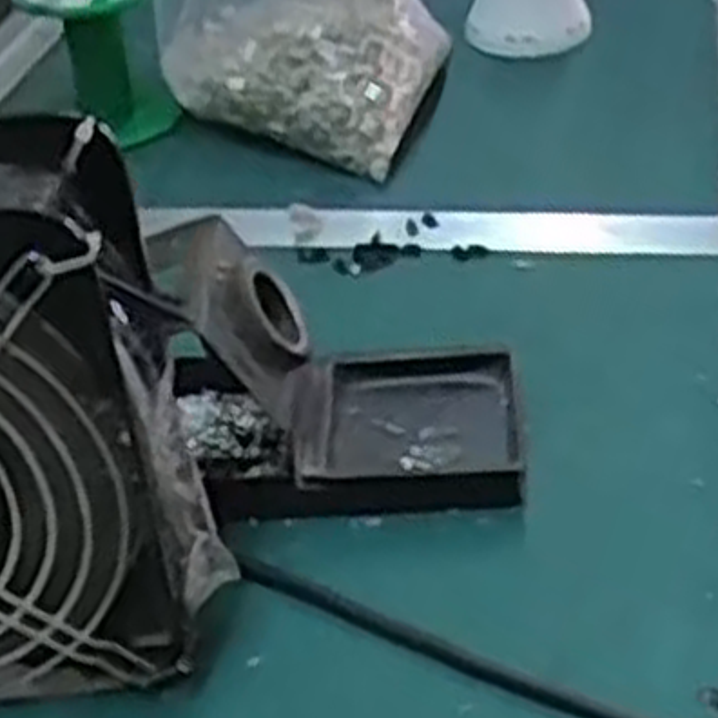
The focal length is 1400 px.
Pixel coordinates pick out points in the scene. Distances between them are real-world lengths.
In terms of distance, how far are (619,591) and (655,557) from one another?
1.9 cm

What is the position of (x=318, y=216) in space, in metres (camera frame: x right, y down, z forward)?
(-0.017, -0.059, 0.585)

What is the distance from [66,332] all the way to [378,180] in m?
0.311

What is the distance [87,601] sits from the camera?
14.11 inches

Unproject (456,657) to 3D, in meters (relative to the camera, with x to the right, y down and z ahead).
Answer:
(0.027, 0.082, 0.383)

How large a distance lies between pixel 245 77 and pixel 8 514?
33.2 centimetres

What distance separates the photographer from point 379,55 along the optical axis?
625mm

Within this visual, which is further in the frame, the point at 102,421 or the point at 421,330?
the point at 421,330

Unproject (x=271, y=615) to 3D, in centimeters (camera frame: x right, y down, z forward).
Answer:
(-2.5, 7.4, 40.3)

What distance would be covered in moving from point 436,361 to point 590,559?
97 mm

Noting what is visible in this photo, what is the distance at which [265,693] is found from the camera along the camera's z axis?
0.379m

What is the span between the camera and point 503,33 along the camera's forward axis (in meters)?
0.728

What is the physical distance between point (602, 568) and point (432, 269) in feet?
0.572

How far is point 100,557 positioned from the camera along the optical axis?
0.350 metres

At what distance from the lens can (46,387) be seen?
0.323 meters

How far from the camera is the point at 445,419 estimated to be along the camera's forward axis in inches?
18.16

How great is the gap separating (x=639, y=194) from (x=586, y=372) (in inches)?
5.97

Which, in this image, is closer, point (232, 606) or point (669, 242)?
point (232, 606)

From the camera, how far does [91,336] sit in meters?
0.321

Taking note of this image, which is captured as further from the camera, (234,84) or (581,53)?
(581,53)

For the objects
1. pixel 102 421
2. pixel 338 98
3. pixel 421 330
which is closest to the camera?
pixel 102 421

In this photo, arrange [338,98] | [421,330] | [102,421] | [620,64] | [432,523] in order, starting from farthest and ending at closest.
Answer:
[620,64] → [338,98] → [421,330] → [432,523] → [102,421]

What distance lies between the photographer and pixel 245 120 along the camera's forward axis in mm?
640
